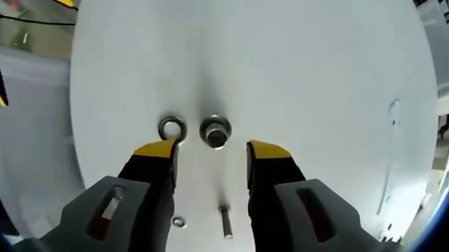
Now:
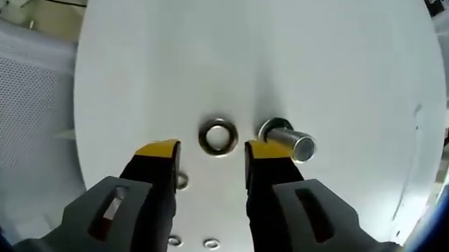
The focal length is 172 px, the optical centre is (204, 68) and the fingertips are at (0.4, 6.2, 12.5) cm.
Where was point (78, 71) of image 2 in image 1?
[72, 84]
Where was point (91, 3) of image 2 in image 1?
[77, 28]
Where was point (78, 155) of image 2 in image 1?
[76, 157]
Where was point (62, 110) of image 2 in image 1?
[60, 117]
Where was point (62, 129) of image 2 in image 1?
[61, 135]
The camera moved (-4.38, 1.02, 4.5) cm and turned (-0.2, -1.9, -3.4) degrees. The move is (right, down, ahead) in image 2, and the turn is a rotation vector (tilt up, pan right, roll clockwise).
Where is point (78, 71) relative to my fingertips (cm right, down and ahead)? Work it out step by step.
In image 1: (72, 84)
Lens distortion: too large to triangulate
Depth by eye ~ 17.2 cm
Right of the camera ~ -15.7 cm
Down from the camera ~ 0.5 cm
From the fingertips = (right, down, depth) - fingertips = (-15.7, 0.5, 17.2) - (0.4, 6.2, 12.5) = (-16.1, -5.7, 4.7) cm
Would closing now pinch that exact spot? no
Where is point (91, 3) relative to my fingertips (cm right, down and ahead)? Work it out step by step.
In image 1: (77, 28)
Lens distortion: too large to triangulate
Depth by eye ~ 19.7 cm
Right of the camera ~ -16.4 cm
Down from the camera ~ -9.3 cm
From the fingertips = (right, down, depth) - fingertips = (-16.4, -9.3, 19.7) - (0.4, 6.2, 12.5) = (-16.8, -15.5, 7.2) cm
Would closing now pinch that exact spot? no
